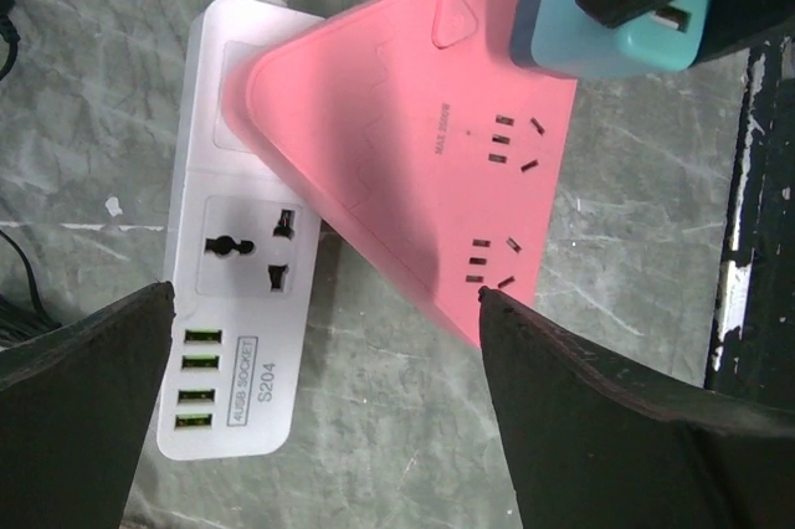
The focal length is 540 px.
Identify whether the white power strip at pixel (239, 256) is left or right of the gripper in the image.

left

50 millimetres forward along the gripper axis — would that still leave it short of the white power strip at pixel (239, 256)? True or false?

false

